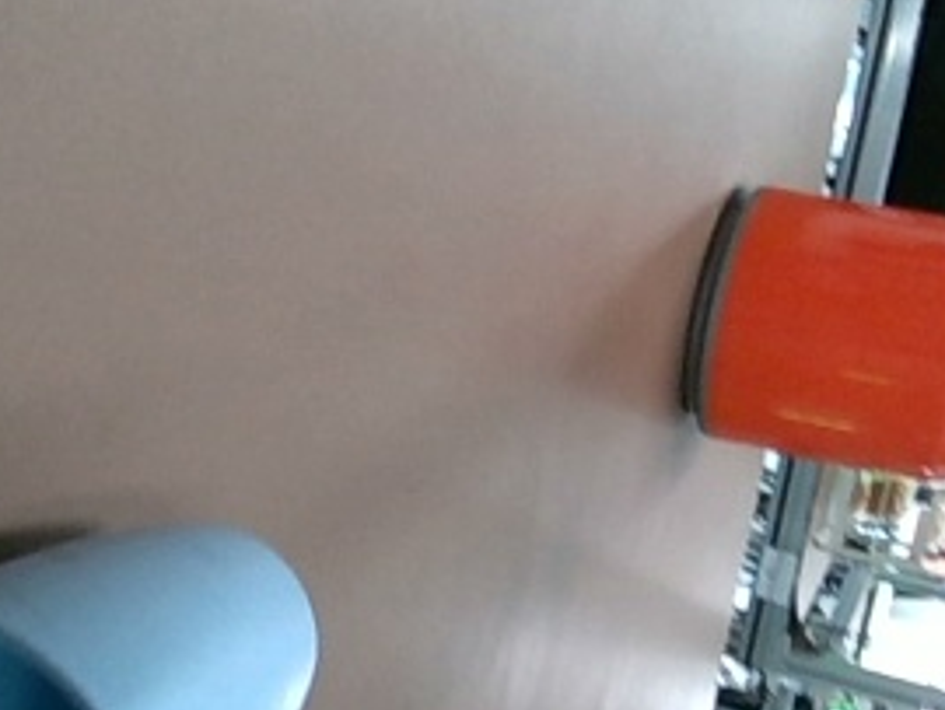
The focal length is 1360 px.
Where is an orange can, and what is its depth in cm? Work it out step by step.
Position in the image: (862, 334)
Opposite edges: (840, 464), (886, 209)
Apparent size = √((886 - 840)² + (464 - 209)²) = 259 px
Real size ≈ 16.8 cm
Distance from the camera = focal length · real size / apparent size = 1360 · 16.8 / 259 = 88.2 cm
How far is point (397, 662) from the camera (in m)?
0.535
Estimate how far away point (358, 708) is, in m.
0.510
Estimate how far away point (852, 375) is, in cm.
85.9
